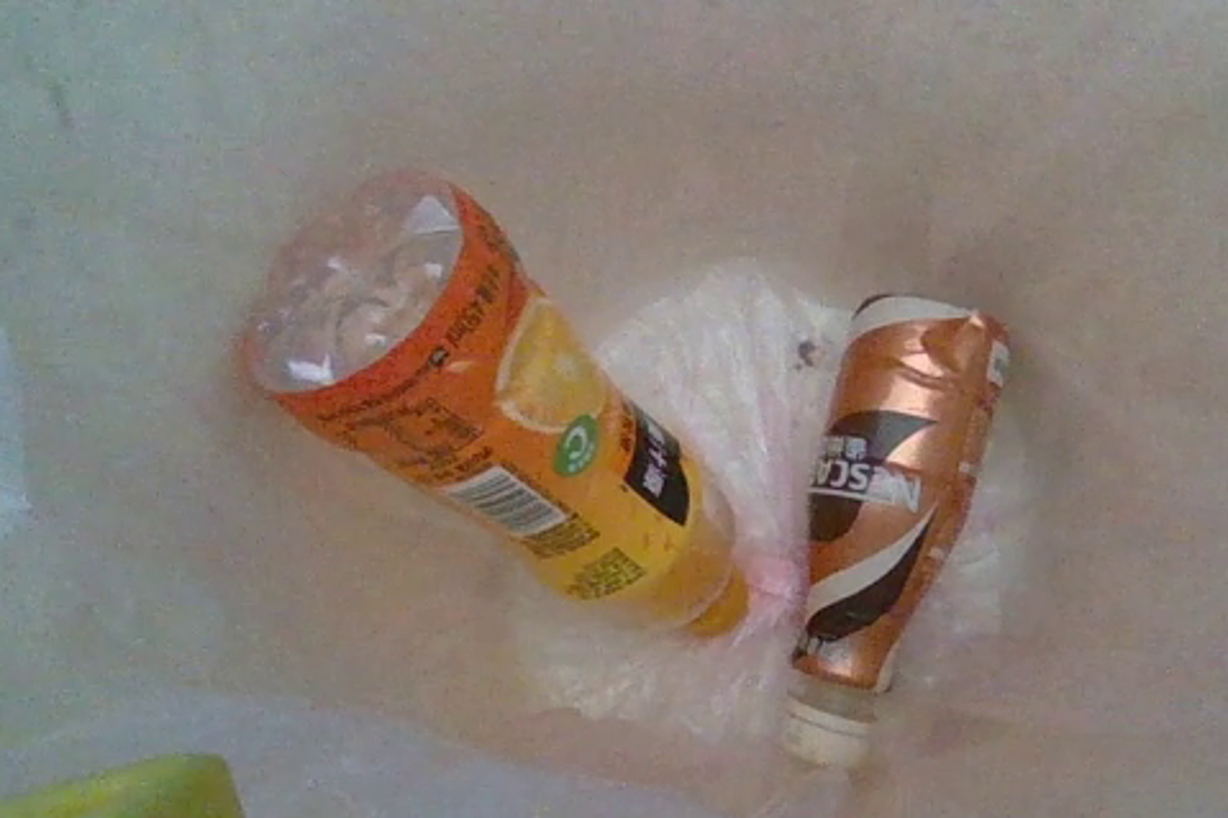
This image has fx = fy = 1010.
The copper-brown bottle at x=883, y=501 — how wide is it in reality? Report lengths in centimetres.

In reality, the copper-brown bottle at x=883, y=501 is 5.0 centimeters wide.

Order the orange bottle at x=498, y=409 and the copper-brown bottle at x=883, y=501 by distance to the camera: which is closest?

Of the orange bottle at x=498, y=409 and the copper-brown bottle at x=883, y=501, the one in front from the camera's view is the orange bottle.

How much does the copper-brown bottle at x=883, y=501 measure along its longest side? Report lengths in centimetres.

The real-world length of the copper-brown bottle at x=883, y=501 comes to approximately 16.0 centimeters.

